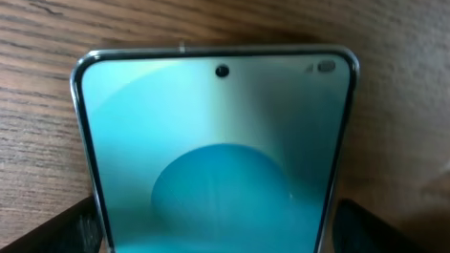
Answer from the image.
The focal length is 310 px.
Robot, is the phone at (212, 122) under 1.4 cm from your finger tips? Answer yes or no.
No.
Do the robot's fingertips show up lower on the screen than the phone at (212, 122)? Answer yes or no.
Yes.
